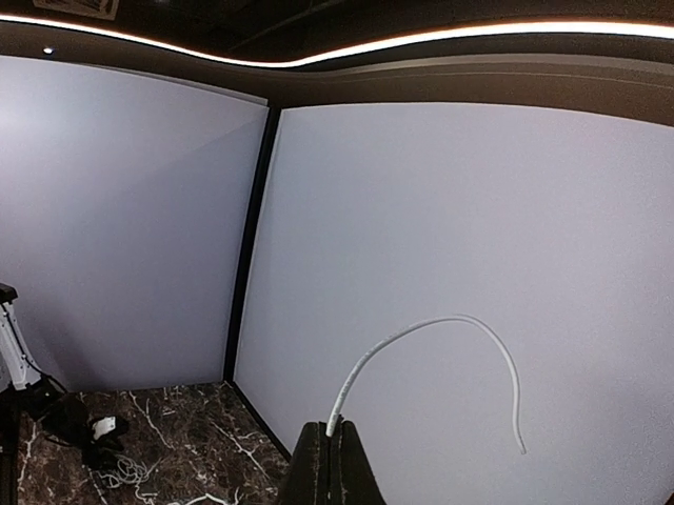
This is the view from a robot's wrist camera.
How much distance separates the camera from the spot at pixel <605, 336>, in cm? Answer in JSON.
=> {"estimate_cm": 37.6}
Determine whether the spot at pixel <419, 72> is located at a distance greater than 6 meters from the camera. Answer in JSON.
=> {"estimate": false}
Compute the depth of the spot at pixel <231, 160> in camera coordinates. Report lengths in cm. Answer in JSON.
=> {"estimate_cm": 104.2}
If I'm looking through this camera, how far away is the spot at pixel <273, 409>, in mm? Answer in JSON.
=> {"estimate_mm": 1001}
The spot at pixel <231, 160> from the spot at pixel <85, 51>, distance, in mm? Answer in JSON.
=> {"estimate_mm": 3464}
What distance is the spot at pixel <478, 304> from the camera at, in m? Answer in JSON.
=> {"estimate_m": 0.540}
